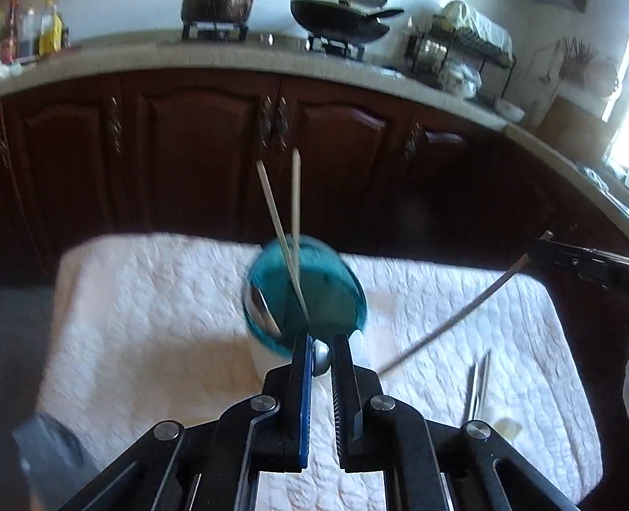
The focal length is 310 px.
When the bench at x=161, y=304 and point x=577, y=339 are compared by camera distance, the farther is point x=577, y=339.
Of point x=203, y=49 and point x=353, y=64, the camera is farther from point x=353, y=64.
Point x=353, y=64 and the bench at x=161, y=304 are 728 mm apart.
